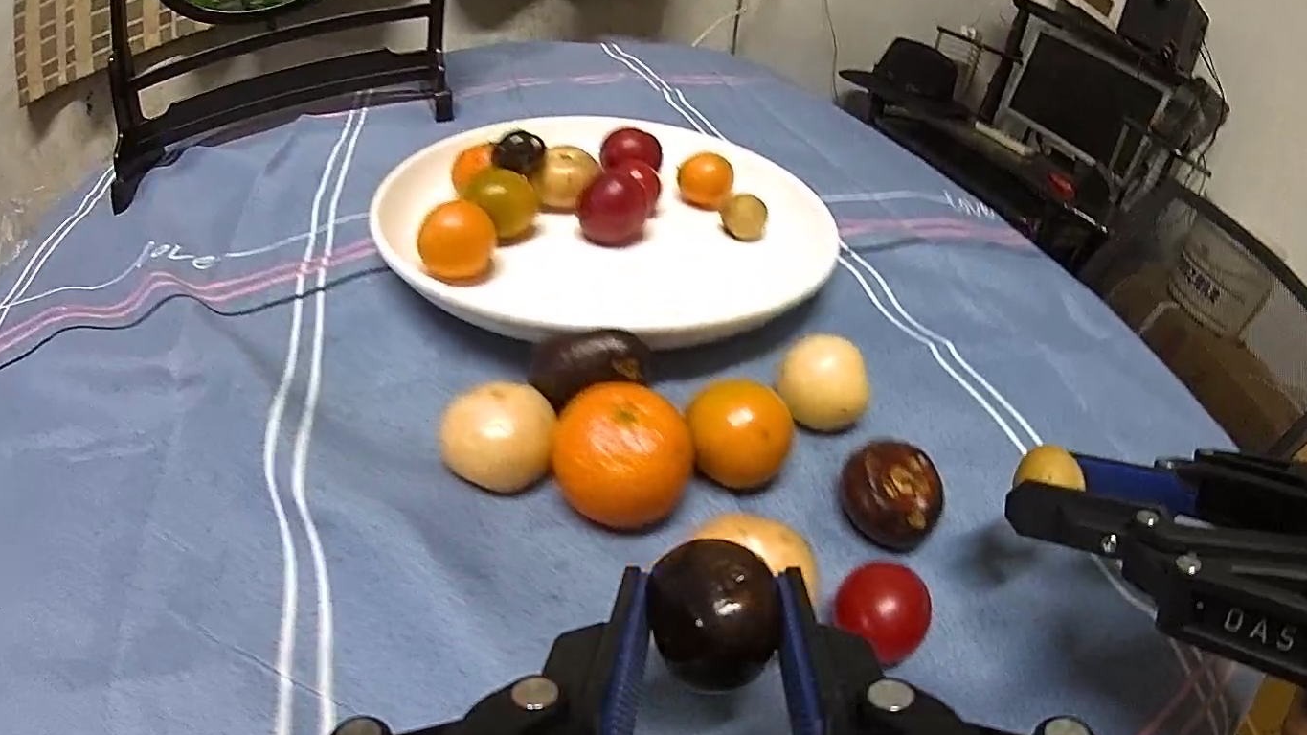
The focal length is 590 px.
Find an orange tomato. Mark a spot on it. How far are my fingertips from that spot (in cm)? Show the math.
Where the fingertips would meet: at (706, 586), depth: about 13.1 cm
Orange tomato: at (738, 419), depth: about 19.8 cm
Ahead = object depth - fingertip depth = 19.8 - 13.1 = 6.7 cm
Right of the fingertips: about 1.1 cm
Down from the fingertips: about -3.9 cm
Straight-line distance = sqrt(ahead^2 + right^2 + down^2) = sqrt(6.7^2 + 1.1^2 + (-3.9)^2) = 7.8 cm
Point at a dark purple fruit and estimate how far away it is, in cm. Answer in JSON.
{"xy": [711, 596], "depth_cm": 10.4}
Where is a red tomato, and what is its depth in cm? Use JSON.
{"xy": [882, 601], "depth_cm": 16.4}
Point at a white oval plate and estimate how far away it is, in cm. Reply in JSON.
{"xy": [686, 285], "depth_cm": 29.4}
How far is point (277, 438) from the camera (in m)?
0.18
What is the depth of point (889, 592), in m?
0.17
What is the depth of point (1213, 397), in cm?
86.6
